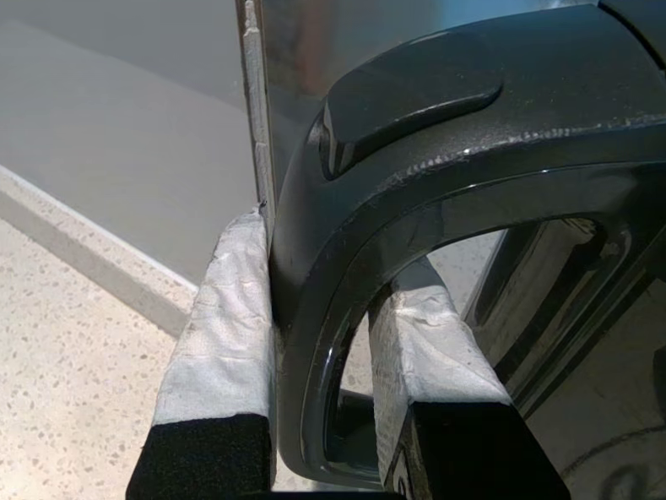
Prompt: Of pixel (118, 263) and pixel (81, 35), which lies nearer to the camera? Tell me briefly.
Response: Going with pixel (81, 35).

Prompt: Does the gap between the lens and pixel (16, 471) exceed 14 centimetres? Write 1 for yes and 0 for no.
Response: 1

Prompt: I'd like the distance from the camera to pixel (225, 70). In cm, please. Tell me briefly.
Response: Maybe 16.1 centimetres.

Prompt: What's the z-distance of pixel (24, 448) from the camera (cm)? Tell me briefly.
Response: Its depth is about 26.1 centimetres.

Prompt: Which object lies further away from the lens, pixel (158, 185) or pixel (87, 332)? Tell me briefly.
Response: It's pixel (87, 332).

Prompt: Checking: how far is pixel (16, 471) from pixel (158, 185) (cm)? Tell me briefly.
Response: My estimate is 16.2 centimetres.

